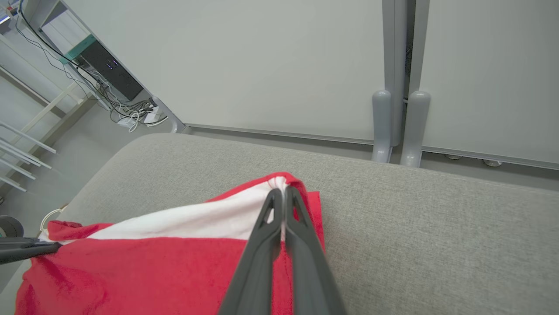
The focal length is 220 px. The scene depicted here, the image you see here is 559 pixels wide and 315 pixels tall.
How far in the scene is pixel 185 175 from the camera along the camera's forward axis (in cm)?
32.3

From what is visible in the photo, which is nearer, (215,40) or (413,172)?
(413,172)

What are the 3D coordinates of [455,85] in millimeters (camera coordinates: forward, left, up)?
(380, -322, 163)

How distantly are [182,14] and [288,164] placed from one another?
0.557 m

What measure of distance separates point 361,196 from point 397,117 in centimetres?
37.7

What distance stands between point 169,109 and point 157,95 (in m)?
0.079

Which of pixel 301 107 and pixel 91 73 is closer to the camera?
pixel 301 107

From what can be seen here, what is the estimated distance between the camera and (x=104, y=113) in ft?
5.965

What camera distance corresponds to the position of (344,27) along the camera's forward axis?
39.4cm

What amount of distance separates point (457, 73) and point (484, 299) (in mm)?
392

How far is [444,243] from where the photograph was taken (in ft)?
0.516

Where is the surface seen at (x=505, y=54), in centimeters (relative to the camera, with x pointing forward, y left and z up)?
(30.6, -34.5, 18.4)

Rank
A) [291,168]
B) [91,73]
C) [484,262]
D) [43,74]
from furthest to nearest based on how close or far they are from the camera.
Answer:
[43,74], [91,73], [291,168], [484,262]

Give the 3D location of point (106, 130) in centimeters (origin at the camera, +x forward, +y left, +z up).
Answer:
(159.0, 130.1, 34.1)

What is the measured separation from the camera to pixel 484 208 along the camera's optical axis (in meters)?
0.166

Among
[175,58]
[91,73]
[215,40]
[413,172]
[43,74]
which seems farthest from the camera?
[43,74]

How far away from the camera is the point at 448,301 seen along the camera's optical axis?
0.134 metres

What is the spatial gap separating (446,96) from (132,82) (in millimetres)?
2010

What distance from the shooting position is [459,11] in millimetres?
295

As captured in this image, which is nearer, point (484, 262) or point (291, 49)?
point (484, 262)

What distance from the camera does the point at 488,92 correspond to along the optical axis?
14.14 inches

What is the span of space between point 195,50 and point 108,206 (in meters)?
0.513

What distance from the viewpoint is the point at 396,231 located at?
0.570ft
